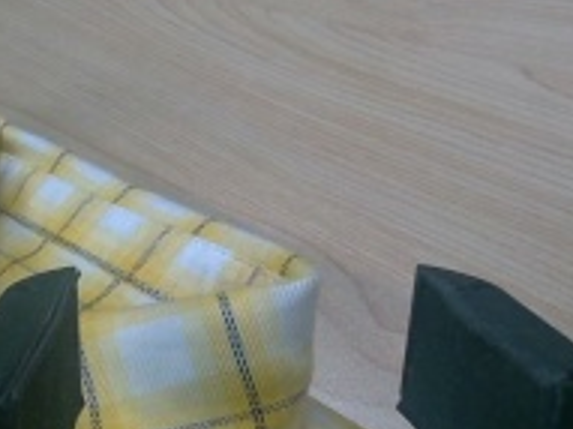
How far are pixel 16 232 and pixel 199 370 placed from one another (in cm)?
8.9

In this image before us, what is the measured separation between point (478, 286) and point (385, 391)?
0.078 m

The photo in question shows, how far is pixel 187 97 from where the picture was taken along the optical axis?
273mm

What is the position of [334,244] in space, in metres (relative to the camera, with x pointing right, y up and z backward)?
(0.014, -0.009, -0.204)

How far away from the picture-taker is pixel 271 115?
253 mm

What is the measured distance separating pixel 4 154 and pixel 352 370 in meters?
0.122

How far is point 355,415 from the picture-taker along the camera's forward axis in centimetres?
16.2

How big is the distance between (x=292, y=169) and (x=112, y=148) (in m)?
0.079

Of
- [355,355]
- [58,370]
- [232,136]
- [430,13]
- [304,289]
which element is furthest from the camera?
[430,13]

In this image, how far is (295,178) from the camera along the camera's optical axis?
0.746ft

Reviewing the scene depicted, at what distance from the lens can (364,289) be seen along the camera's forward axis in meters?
0.191

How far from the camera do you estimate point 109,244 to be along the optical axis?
0.162 metres

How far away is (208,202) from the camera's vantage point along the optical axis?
228 mm

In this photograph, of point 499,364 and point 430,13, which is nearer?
point 499,364

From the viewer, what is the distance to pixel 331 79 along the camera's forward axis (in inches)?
10.20

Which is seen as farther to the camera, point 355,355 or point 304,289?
point 355,355

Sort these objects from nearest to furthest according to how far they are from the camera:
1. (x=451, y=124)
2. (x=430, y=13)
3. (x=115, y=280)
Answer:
(x=115, y=280)
(x=451, y=124)
(x=430, y=13)

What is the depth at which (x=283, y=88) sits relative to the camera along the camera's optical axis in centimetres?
26.2

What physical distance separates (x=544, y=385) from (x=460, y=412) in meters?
0.018

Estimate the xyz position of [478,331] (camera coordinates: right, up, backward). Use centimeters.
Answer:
(2.4, -1.5, -8.5)

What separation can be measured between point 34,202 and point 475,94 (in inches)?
5.92

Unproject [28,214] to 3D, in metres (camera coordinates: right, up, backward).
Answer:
(-0.073, 0.000, -0.178)

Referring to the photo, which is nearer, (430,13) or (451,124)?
(451,124)
